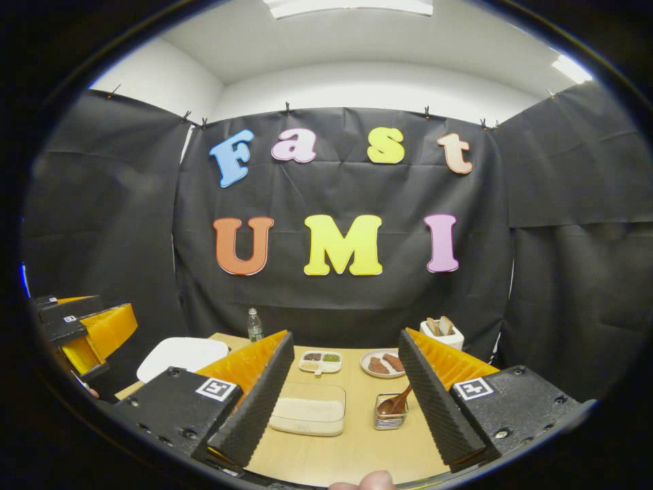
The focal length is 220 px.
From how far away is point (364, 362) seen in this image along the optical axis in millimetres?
726

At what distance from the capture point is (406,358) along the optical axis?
0.115m

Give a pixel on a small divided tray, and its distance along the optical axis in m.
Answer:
(321, 361), 0.743 m

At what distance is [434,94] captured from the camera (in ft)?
3.522

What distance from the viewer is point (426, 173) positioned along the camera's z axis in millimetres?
1007

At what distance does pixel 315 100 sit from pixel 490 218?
1313mm

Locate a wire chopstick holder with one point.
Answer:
(390, 418)

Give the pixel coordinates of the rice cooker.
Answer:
(183, 357)

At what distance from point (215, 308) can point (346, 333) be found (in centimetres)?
67.7

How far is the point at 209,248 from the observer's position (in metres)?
0.984

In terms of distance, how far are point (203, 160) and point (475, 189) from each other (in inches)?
57.94

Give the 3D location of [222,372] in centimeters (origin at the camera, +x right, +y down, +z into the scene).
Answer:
(-5.3, 7.0, 8.1)

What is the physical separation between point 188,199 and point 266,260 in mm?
546

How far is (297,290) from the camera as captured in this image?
38.55 inches

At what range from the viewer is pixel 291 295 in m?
0.977

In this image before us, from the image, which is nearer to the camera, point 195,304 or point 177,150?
point 177,150

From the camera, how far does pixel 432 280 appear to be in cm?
94.3

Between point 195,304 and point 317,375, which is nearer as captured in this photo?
point 317,375

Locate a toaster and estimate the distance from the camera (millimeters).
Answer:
(441, 334), 667 millimeters

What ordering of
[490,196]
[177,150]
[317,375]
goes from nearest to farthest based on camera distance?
[317,375] → [177,150] → [490,196]

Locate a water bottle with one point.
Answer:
(254, 325)

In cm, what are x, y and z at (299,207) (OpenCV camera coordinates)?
(-12.9, -20.4, 102.3)
